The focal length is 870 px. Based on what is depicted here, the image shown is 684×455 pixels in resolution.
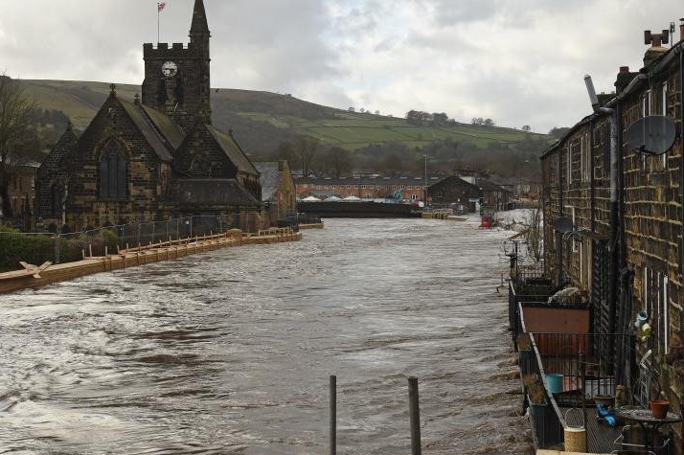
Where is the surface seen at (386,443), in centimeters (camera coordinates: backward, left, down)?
(-1230, -62, 302)

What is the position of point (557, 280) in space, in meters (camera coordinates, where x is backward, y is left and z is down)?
(-26.01, -6.31, 1.54)

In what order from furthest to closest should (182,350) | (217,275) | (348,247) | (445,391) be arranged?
(348,247), (217,275), (182,350), (445,391)

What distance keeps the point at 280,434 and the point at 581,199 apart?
1188 cm

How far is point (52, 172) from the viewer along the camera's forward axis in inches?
2587

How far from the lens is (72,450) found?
11.6 meters

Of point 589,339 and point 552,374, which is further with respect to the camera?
point 589,339

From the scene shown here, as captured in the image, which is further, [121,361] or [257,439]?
[121,361]

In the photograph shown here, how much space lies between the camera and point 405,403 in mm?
14538

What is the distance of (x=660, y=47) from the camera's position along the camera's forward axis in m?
16.1

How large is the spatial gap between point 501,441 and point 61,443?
6.13 meters

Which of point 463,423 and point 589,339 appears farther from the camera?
point 589,339

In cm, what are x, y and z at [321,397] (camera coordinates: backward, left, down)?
(-1497, 35, 289)

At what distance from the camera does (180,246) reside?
46.3 metres

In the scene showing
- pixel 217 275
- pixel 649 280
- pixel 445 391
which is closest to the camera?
pixel 649 280

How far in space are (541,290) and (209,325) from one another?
857 cm

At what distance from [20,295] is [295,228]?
145ft

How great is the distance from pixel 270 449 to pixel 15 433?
369 centimetres

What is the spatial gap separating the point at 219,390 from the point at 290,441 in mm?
3193

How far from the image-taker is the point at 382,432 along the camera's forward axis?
506 inches

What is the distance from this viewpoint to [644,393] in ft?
39.0

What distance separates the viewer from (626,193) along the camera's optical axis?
47.0 ft

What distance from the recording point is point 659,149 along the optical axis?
32.4 feet
